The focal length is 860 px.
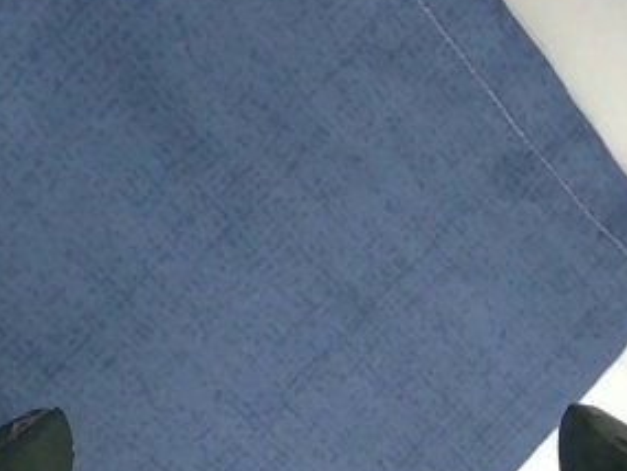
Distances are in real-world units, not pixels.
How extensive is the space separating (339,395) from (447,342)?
4.1cm

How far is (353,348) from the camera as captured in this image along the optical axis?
10.98 inches

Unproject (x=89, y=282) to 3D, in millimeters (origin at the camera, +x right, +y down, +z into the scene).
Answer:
(-66, 14, 250)

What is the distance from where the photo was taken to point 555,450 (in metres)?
0.311

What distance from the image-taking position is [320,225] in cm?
26.8

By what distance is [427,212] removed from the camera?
0.922 ft

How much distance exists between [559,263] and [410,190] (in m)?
0.060

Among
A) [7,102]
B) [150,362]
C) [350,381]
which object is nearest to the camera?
[7,102]

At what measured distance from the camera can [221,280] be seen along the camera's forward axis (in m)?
0.262

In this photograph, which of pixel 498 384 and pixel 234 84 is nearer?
pixel 234 84

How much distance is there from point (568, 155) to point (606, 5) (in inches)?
1.95

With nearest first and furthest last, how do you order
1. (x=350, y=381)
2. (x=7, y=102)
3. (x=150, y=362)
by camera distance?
(x=7, y=102)
(x=150, y=362)
(x=350, y=381)

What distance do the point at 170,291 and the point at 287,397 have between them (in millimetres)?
52

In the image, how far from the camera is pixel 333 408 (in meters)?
0.280

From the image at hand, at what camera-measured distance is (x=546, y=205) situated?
288 millimetres

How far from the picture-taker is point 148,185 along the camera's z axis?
0.251 metres

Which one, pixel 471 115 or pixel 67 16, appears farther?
pixel 471 115

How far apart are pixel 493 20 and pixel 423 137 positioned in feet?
0.139

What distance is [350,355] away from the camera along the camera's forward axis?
0.916ft

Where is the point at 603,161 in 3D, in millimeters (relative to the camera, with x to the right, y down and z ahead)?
(98, -24, 294)

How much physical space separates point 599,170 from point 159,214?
0.486 ft

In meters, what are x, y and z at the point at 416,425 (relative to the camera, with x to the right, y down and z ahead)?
(0.035, 0.065, 0.290)

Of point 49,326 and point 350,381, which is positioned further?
point 350,381
